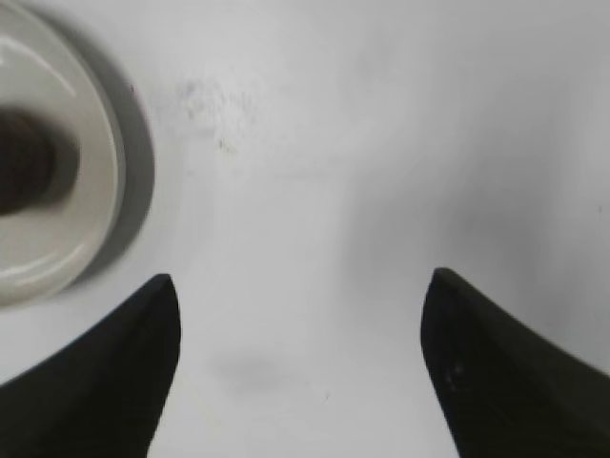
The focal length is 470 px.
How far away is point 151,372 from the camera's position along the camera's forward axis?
0.324 feet

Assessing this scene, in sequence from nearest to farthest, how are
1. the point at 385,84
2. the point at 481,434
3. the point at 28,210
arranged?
the point at 481,434, the point at 385,84, the point at 28,210

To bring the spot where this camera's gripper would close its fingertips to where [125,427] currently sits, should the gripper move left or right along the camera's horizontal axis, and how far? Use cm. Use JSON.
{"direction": "left", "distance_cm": 3.2}

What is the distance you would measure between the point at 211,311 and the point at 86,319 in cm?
9.4

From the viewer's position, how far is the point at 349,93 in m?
0.29

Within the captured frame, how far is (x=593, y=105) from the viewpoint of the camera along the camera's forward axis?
0.896ft

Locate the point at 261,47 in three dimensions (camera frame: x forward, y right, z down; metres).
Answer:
(0.287, -0.028, -0.100)

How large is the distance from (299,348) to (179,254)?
107 mm

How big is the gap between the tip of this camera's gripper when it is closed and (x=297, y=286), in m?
0.20

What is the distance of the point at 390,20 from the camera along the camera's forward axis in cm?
27.5

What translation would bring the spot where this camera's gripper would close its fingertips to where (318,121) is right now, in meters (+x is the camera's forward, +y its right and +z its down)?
(0.172, 0.009, -0.082)

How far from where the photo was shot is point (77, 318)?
1.130 ft

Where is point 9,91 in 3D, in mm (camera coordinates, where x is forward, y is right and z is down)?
(300, -189, -77)

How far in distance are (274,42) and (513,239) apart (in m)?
0.19

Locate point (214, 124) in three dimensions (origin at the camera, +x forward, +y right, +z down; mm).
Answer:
(300, -59, -56)

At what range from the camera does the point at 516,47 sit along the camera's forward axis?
27.1 cm

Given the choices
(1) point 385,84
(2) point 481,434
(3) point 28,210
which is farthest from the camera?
(3) point 28,210

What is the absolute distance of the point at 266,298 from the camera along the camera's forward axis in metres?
0.32

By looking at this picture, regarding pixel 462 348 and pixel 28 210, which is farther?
pixel 28 210

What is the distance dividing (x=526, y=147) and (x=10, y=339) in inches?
15.24

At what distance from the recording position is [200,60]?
0.960ft

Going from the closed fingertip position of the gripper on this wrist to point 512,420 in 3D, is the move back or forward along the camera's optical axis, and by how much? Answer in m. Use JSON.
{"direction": "back", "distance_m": 0.042}

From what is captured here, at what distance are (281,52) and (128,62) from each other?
9.8 centimetres

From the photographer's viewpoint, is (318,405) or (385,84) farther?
(318,405)

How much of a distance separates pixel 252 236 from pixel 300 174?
2.13 inches

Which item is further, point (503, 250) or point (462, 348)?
point (503, 250)

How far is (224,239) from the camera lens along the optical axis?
0.32 m
